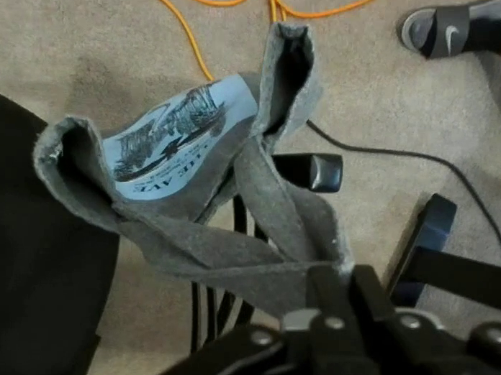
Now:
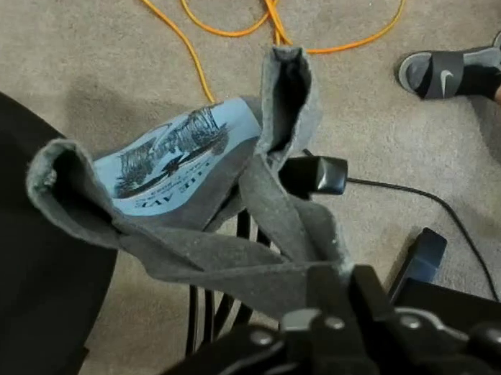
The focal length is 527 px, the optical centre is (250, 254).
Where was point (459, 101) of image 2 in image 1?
[466, 58]
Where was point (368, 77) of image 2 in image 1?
[369, 39]
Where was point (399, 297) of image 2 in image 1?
[408, 267]
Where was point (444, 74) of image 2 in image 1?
[449, 30]
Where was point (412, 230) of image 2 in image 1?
[421, 196]
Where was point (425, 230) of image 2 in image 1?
[434, 196]
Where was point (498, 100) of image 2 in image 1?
out of view
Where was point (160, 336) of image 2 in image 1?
[172, 319]
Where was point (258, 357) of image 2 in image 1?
on the gripper
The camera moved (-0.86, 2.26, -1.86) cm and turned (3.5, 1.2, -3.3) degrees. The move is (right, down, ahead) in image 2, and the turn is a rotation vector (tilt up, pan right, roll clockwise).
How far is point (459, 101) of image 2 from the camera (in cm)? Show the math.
Same point in image 1: (466, 58)
Lens distortion: small
With the camera's turn undone = (466, 58) rotated by (-3.5, -1.2, 3.3) degrees = (459, 107)
Disparity in y = 107 − 101 = 6 px, too small to triangulate
Estimated depth ≈ 139.7 cm
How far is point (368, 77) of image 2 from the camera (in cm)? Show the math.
Same point in image 1: (369, 39)
Lens distortion: small
With the camera's turn undone = (369, 39) rotated by (-3.5, -1.2, 3.3) degrees = (366, 83)
Disparity in y = 83 − 77 = 6 px, too small to triangulate
Estimated depth ≈ 131.9 cm
